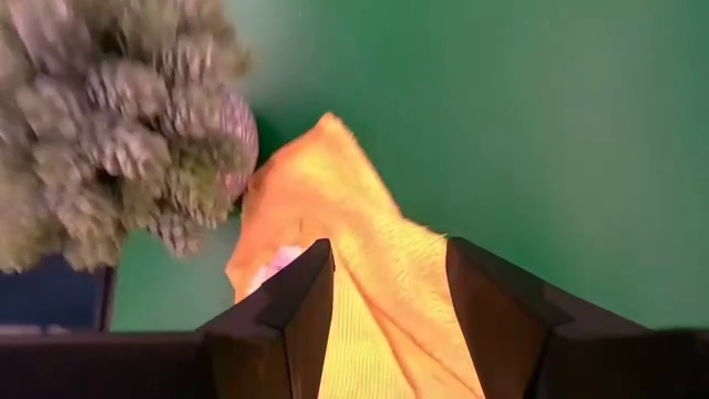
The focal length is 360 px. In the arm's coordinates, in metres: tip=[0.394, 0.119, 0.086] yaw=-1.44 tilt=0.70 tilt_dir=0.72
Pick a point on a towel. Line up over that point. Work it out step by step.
Towel: pixel (366, 299)
Spot straight below the gripper: (433, 264)
Offset right in the image ≈ -0.034 m
Offset up in the image ≈ -0.017 m
Image right, in the arm's axes = (cos(yaw), sin(yaw)) = (cos(-1.44), sin(-1.44)) = (0.130, -0.991)
Image up, in the arm's axes = (-sin(yaw), cos(yaw)) = (0.991, 0.130)
Move = offset right × image right + offset up × image up = -0.034 × (0.130, -0.991) + (-0.017) × (0.991, 0.130) = (-0.021, 0.031) m
New position = tip + move = (0.394, 0.119) + (-0.021, 0.031) = (0.373, 0.150) m
Length of the move = √((-0.021)² + 0.031²) = 0.037 m
Lined up before moving (within 0.02 m)? 0.037 ≥ 0.02, so no
